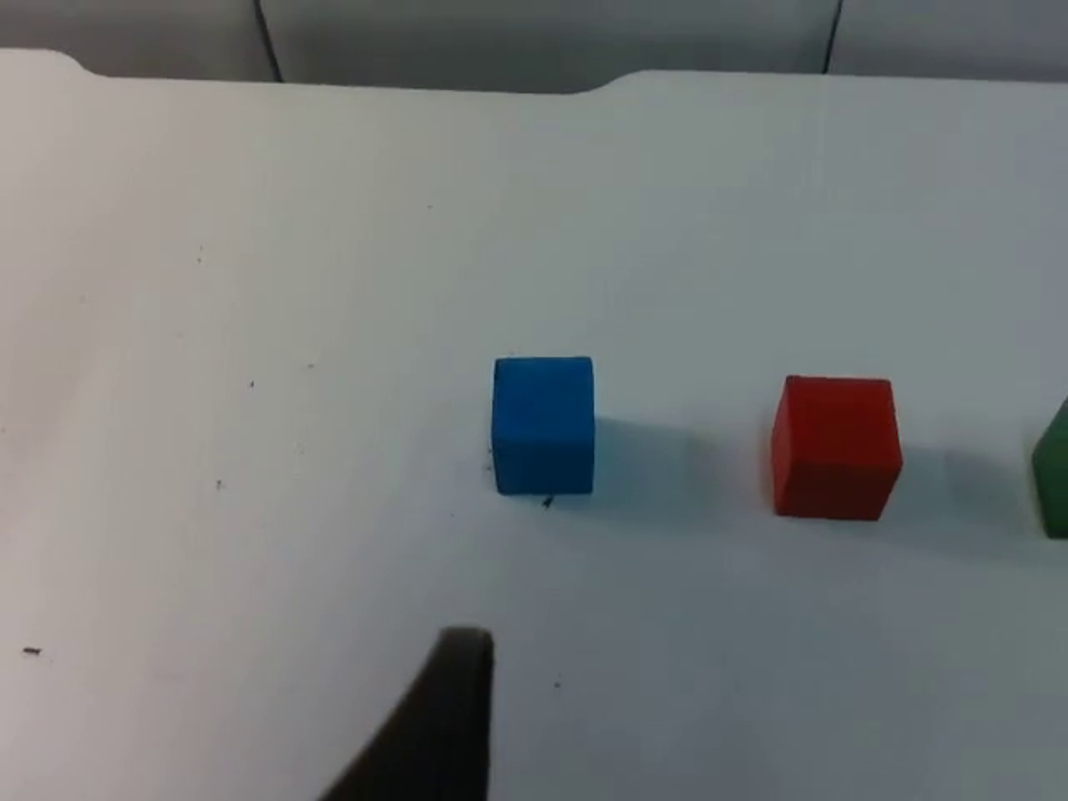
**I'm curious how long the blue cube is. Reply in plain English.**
Looks like 6.8 centimetres.

